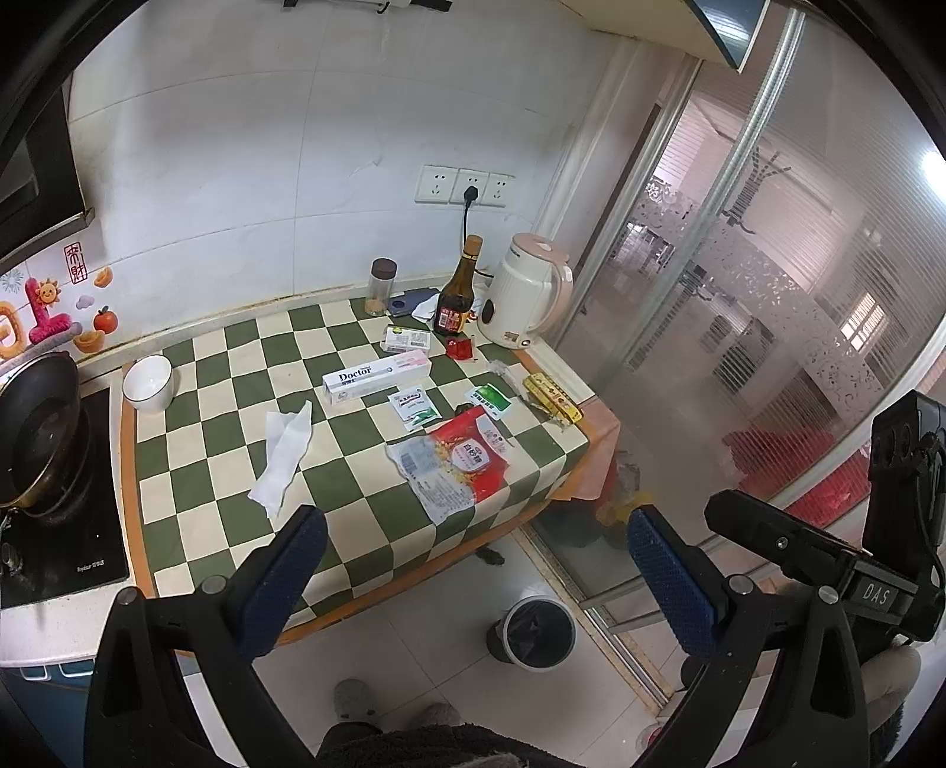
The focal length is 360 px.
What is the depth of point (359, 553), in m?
0.451
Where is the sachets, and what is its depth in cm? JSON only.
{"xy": [414, 408], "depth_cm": 65.0}
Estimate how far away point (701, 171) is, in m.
0.531
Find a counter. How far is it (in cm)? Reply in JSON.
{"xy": [194, 432], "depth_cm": 47.2}
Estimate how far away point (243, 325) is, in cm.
64.3
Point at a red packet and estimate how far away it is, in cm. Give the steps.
Pixel: (473, 458)
Edges: (436, 429), (479, 501)
Size in the image = sqrt((479 - 436)^2 + (501 - 429)^2) = 84 px
Physical size: about 14.4 cm
Depth = focal length * physical size / size in the image = 360 * 14.4 / 84 = 61.7 cm
